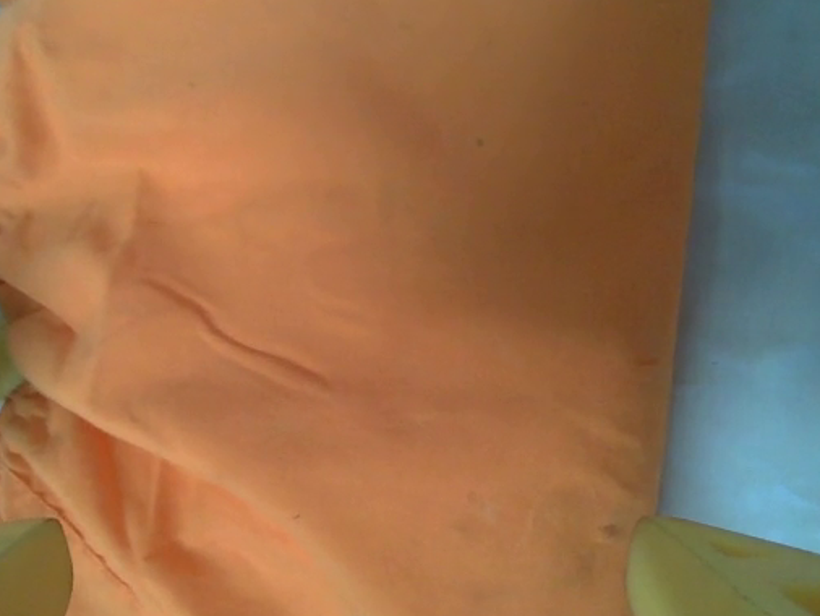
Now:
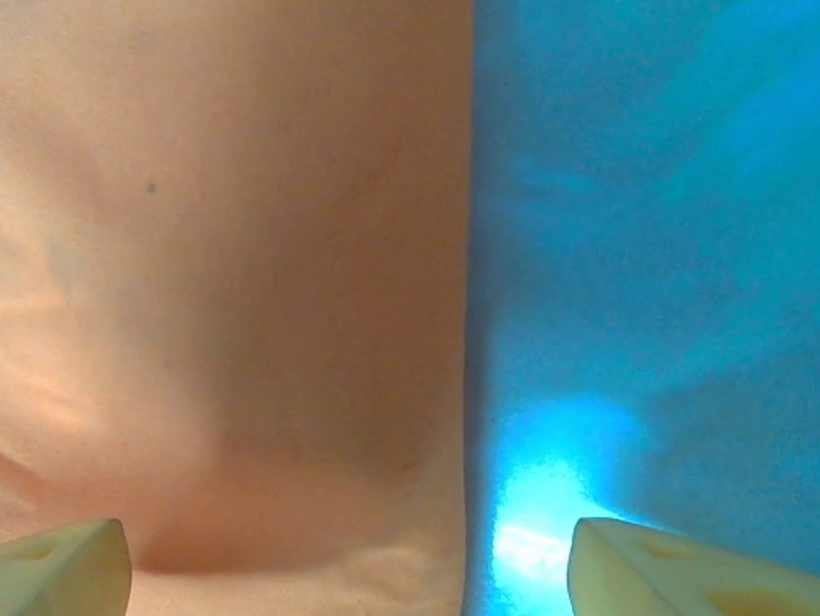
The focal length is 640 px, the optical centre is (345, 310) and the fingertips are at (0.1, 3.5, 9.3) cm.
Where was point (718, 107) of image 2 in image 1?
out of view
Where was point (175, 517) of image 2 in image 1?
[448, 405]
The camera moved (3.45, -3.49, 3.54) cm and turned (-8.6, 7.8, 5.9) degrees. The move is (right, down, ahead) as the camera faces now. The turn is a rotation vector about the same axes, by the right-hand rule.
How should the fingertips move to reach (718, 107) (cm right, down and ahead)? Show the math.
Match in image 1: out of view, so can't triangulate
Estimated depth ~ 8.6 cm
Right of the camera = (x - centre x) * depth / focal length = (718 - 345) * 8.6 / 640 = 5.0 cm
Down from the camera = (y - centre y) * depth / focal length = (107 - 310) * 8.6 / 640 = -2.7 cm
Offset = (right, down, depth) - fingertips = (5.0, -2.7, 8.6) - (0.1, 3.5, 9.3) = (4.9, -6.2, -0.7) cm
Would the fingertips close on that exact spot? no
